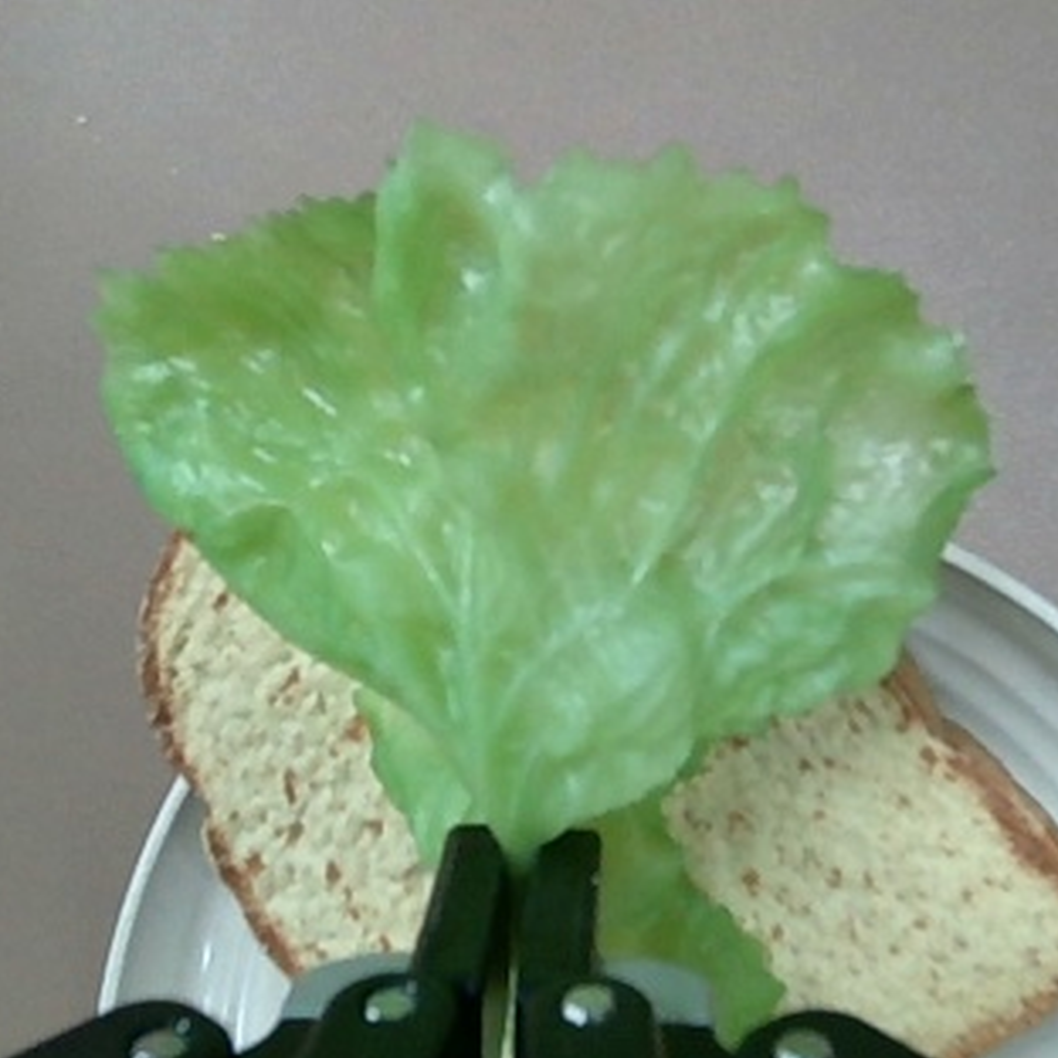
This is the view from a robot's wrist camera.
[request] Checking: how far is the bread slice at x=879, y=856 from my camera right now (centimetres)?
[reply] 19.1 cm
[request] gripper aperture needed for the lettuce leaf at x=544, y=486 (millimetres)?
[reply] 81 mm
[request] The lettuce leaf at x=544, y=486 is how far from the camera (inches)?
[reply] 5.9 in
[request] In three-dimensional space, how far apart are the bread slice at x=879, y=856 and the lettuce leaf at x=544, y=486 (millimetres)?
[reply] 84 mm
